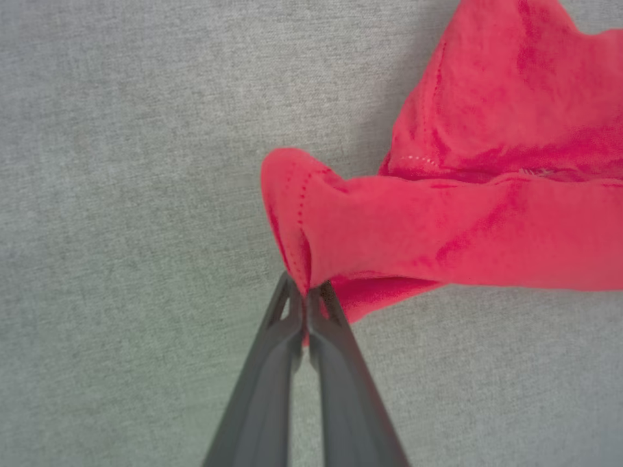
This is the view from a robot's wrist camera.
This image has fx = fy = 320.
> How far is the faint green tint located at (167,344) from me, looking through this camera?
I'd estimate 5.4 in.
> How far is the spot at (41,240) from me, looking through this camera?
I'd estimate 5.2 in.
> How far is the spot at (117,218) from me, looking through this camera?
I'd estimate 5.3 in.
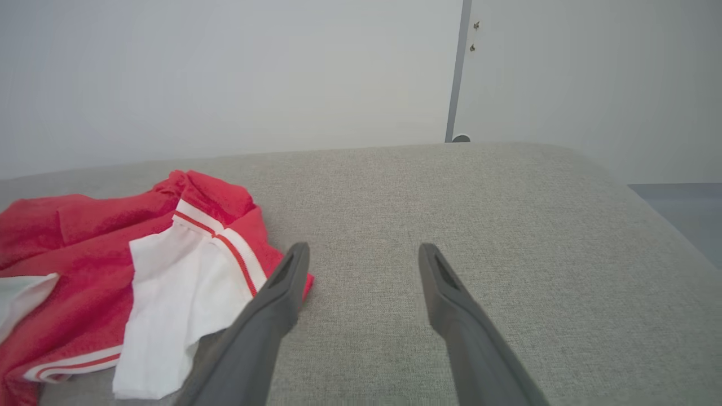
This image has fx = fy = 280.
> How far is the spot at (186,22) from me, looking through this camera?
I'd estimate 18.1 in.
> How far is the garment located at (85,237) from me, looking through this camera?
I'd estimate 8.9 in.
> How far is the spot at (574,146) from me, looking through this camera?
I'd estimate 26.5 in.
